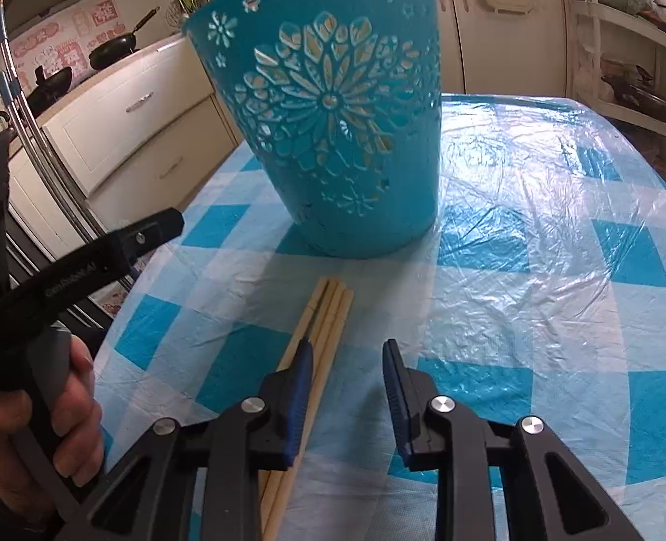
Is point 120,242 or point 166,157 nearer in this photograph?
point 120,242

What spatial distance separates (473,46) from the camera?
656 mm

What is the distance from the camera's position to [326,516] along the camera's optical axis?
89mm

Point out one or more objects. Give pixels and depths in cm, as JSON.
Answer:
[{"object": "chopsticks", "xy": [322, 335], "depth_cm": 14.7}, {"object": "teal basket", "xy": [334, 113], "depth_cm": 10.6}]

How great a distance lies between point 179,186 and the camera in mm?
1139

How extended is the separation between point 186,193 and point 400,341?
1.315 meters

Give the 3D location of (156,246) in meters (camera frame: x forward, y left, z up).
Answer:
(0.139, 0.095, 0.013)

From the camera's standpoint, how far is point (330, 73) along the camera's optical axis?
3.64 inches

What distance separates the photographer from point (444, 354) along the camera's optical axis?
12.5cm

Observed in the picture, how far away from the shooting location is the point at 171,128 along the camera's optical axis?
1011 mm

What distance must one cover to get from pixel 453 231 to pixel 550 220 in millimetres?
70

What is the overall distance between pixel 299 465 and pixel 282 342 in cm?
6.6

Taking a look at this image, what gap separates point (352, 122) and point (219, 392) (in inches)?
5.79

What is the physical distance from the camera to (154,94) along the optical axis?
860 millimetres

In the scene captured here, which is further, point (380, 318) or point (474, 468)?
point (380, 318)

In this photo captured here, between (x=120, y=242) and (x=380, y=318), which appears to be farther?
(x=380, y=318)

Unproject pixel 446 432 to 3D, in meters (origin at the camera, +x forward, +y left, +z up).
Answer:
(0.066, -0.030, -0.043)

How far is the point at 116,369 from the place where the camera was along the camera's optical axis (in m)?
0.172
